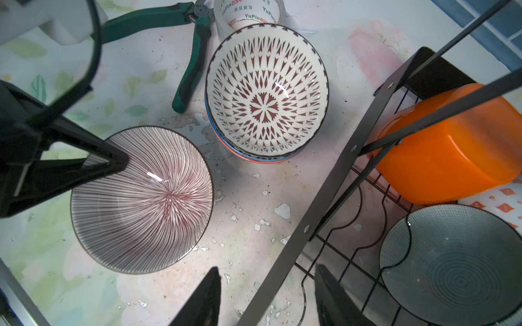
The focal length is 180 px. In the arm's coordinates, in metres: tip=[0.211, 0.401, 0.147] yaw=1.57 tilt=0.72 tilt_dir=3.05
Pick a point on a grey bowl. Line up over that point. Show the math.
Grey bowl: at (455, 282)
Spot straight below the gripper: (254, 244)
Offset right in the image ≈ 0.179 m
Offset up in the image ≈ -0.025 m
Image right, in the arm's axes = (cos(yaw), sin(yaw)) = (cos(1.57), sin(1.57)) = (0.001, 1.000)
Image up, in the arm's axes = (-sin(yaw), cos(yaw)) = (-1.000, 0.001)
Move = offset right · image right + offset up · image up = 0.179 · (0.001, 1.000) + (-0.025) · (-1.000, 0.001) = (0.025, 0.179) m
New position = tip + move = (0.211, 0.401) + (0.025, 0.179) = (0.236, 0.580) m
Distance to move = √(0.025² + 0.179²) = 0.181 m
Lined up before moving (within 0.02 m)? 0.181 ≥ 0.02, so no
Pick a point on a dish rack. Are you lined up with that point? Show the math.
Dish rack: at (426, 76)
Spot straight below the gripper: (254, 244)
Offset right in the image ≈ 0.218 m
Offset up in the image ≈ 0.195 m
Image right, in the arm's axes = (cos(yaw), sin(yaw)) = (cos(1.57), sin(1.57)) = (0.001, 1.000)
Image up, in the arm's axes = (-sin(yaw), cos(yaw)) = (-1.000, 0.001)
Move = offset right · image right + offset up · image up = 0.218 · (0.001, 1.000) + 0.195 · (-1.000, 0.001) = (-0.195, 0.218) m
New position = tip + move = (0.211, 0.401) + (-0.195, 0.218) = (0.016, 0.619) m
Distance to move = √((-0.195)² + 0.218²) = 0.292 m
Lined up (within 0.02 m)? 0.292 ≥ 0.02, so no
